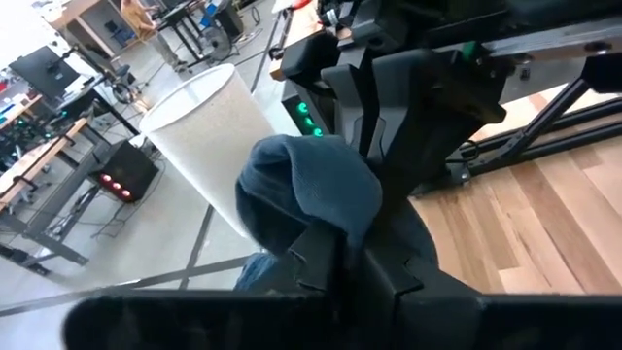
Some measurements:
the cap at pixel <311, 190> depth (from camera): 3.8 inches
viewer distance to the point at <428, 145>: 5.5 inches
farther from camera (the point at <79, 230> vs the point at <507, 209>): The point at <79, 230>
